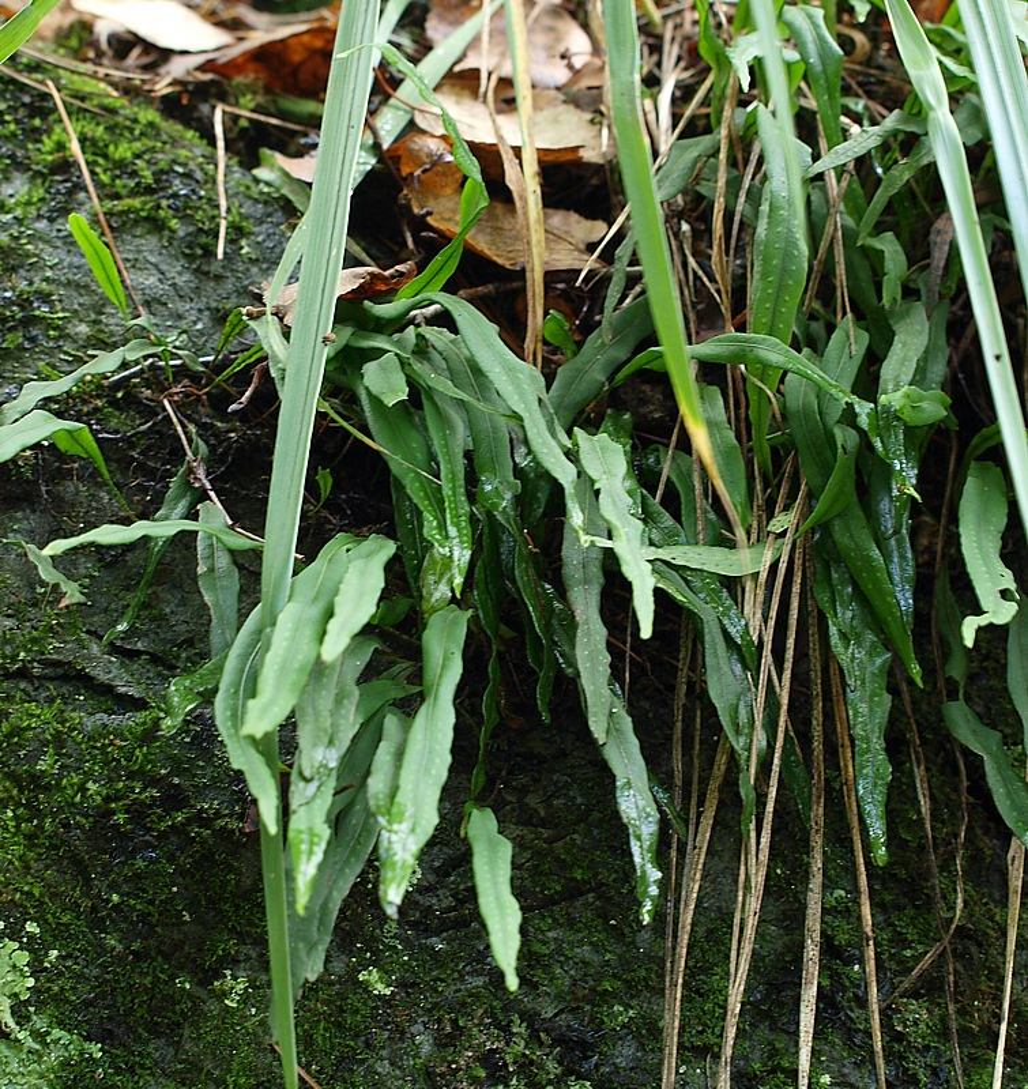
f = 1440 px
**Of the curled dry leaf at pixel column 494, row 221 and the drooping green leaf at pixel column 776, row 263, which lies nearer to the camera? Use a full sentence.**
Checking the curled dry leaf at pixel column 494, row 221 against the drooping green leaf at pixel column 776, row 263, the one with less depth is the drooping green leaf.

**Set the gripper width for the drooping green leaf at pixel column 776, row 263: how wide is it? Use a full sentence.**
The physical width of the drooping green leaf at pixel column 776, row 263 comes out to 0.015m.

